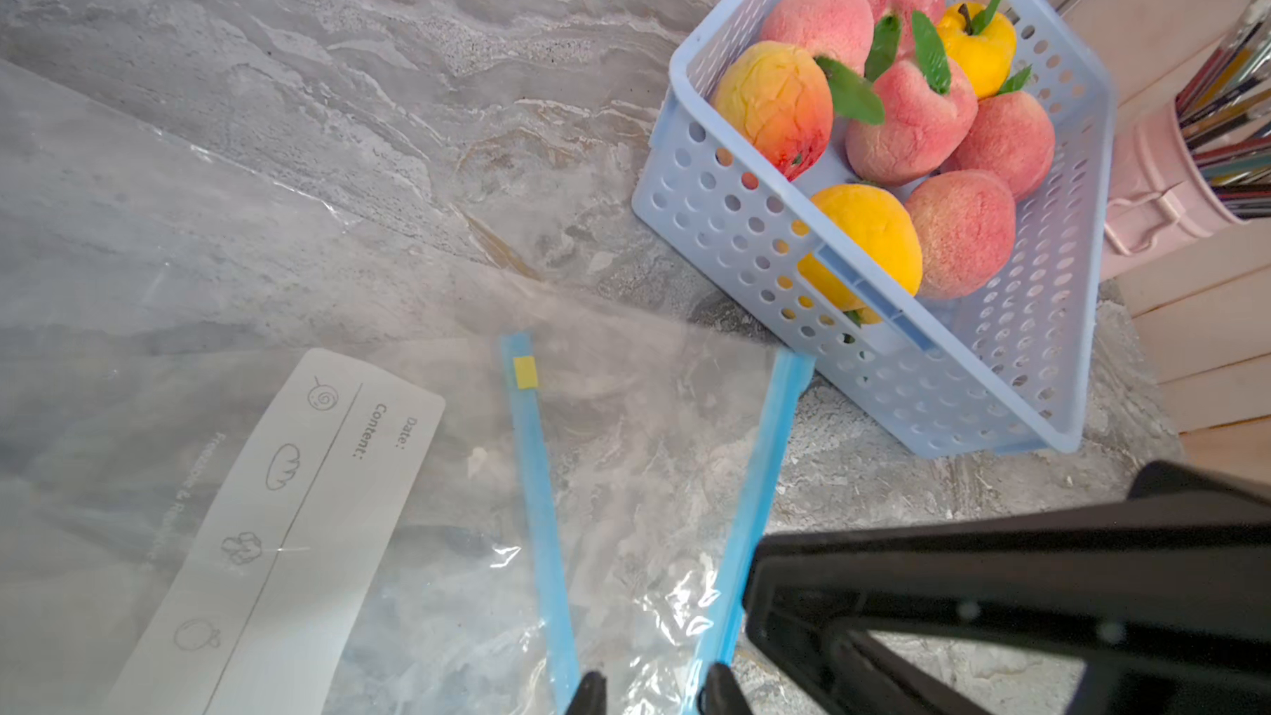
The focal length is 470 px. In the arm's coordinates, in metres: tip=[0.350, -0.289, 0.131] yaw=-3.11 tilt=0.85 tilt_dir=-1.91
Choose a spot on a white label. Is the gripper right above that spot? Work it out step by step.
White label: at (213, 708)
Where the gripper would land: (553, 630)
Error right in the image ≈ -0.110 m
Error up in the image ≈ -0.019 m
Image right, in the arm's axes = (cos(yaw), sin(yaw)) = (cos(-3.11), sin(-3.11)) = (-1.000, -0.032)
Image up, in the arm's axes = (-sin(yaw), cos(yaw)) = (0.032, -1.000)
Move = error right × image right + error up × image up = -0.110 × (-1.000, -0.032) + (-0.019) × (0.032, -1.000) = (0.109, 0.023) m
New position = tip + move = (0.350, -0.289) + (0.109, 0.023) = (0.459, -0.266) m
Distance to move = √(0.109² + 0.023²) = 0.111 m
Lined up (within 0.02 m)? 0.111 ≥ 0.02, so no
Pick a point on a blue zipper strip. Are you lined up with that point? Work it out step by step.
Blue zipper strip: at (531, 450)
Where the gripper would land: (553, 630)
Error right in the image ≈ -0.015 m
Error up in the image ≈ 0.070 m
Image right, in the arm's axes = (cos(yaw), sin(yaw)) = (cos(-3.11), sin(-3.11)) = (-1.000, -0.032)
Image up, in the arm's axes = (-sin(yaw), cos(yaw)) = (0.032, -1.000)
Move = error right × image right + error up × image up = -0.015 × (-1.000, -0.032) + 0.070 × (0.032, -1.000) = (0.017, -0.070) m
New position = tip + move = (0.350, -0.289) + (0.017, -0.070) = (0.367, -0.359) m
Distance to move = √(0.017² + (-0.070)²) = 0.072 m
Lined up (within 0.02 m)? 0.072 ≥ 0.02, so no
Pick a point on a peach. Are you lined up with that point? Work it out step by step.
Peach: at (961, 208)
Where the gripper would land: (553, 630)
Error right in the image ≈ 0.206 m
Error up in the image ≈ 0.208 m
Image right, in the arm's axes = (cos(yaw), sin(yaw)) = (cos(-3.11), sin(-3.11)) = (-1.000, -0.032)
Image up, in the arm's axes = (-sin(yaw), cos(yaw)) = (0.032, -1.000)
Move = error right × image right + error up × image up = 0.206 × (-1.000, -0.032) + 0.208 × (0.032, -1.000) = (-0.199, -0.215) m
New position = tip + move = (0.350, -0.289) + (-0.199, -0.215) = (0.151, -0.504) m
Distance to move = √((-0.199)² + (-0.215)²) = 0.293 m
Lined up (within 0.02 m)? 0.293 ≥ 0.02, so no
